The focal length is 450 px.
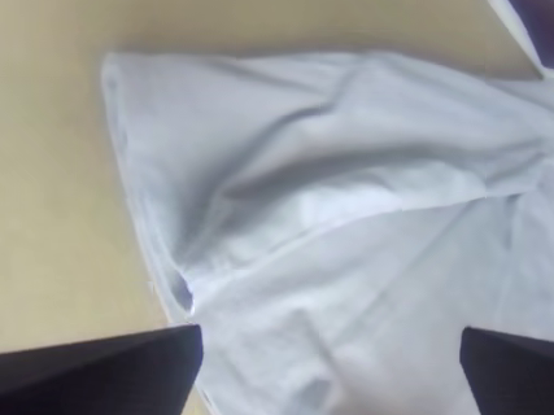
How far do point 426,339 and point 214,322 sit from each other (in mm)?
137

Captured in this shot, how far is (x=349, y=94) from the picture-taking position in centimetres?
29.5

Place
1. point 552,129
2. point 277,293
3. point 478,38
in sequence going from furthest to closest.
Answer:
1. point 478,38
2. point 552,129
3. point 277,293

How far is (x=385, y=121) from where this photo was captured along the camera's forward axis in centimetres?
30.5

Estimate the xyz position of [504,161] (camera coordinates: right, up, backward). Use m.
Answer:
(0.200, 0.043, -0.360)

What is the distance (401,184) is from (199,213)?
0.13m

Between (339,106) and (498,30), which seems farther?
(498,30)

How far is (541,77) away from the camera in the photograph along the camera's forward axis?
0.59 metres

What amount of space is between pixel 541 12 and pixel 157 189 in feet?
2.27

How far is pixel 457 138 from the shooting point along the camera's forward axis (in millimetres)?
341

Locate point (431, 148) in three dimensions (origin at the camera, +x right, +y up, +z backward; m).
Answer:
(0.115, 0.045, -0.321)

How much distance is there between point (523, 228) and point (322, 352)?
0.25m

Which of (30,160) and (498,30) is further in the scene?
(498,30)

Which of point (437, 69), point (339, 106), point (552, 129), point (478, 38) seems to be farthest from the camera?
point (478, 38)

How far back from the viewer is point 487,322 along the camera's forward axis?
29.2 centimetres

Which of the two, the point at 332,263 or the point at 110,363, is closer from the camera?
the point at 110,363

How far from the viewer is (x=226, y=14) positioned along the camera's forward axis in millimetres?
311

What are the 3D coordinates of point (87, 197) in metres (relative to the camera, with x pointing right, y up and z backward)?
(-0.094, 0.005, -0.208)

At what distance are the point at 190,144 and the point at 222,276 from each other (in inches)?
3.60

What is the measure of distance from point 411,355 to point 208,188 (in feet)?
0.51

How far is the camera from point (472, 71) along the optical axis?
460mm

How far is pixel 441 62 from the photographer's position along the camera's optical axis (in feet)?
1.42

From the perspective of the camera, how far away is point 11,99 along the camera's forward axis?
0.684ft
